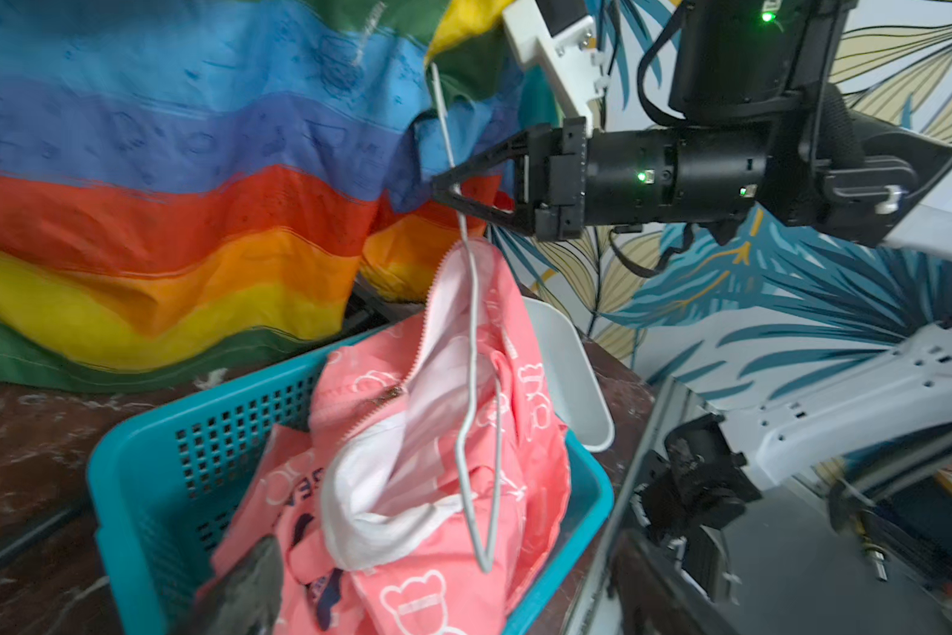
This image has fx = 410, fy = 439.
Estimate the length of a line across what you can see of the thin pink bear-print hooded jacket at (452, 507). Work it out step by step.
True size ≈ 20.6 cm
Edge pixels: (309, 420), (543, 563)
Apparent size = √((543 − 309)² + (563 − 420)²) = 274 px
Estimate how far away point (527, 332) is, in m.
0.340
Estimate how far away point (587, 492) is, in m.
0.389
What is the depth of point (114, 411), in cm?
37.8
